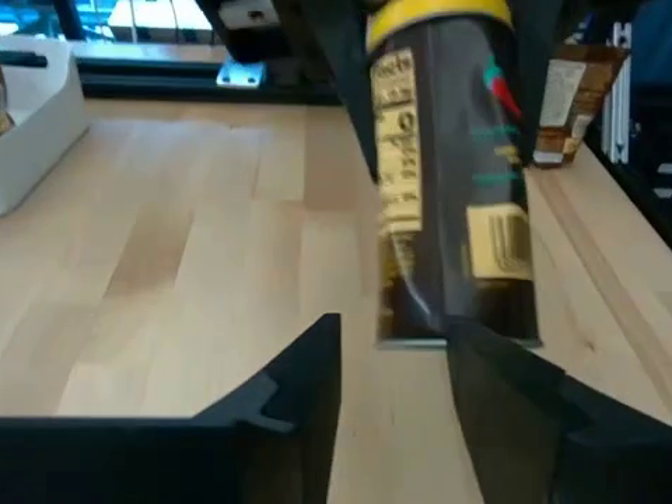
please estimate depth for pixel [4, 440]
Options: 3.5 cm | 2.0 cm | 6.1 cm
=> 3.5 cm
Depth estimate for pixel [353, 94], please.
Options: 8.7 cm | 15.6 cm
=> 15.6 cm
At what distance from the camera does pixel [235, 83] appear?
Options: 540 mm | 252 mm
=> 540 mm
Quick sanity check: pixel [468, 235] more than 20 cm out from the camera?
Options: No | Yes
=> No
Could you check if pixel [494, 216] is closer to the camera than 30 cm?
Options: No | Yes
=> Yes
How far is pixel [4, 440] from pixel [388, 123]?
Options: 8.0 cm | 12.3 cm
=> 12.3 cm
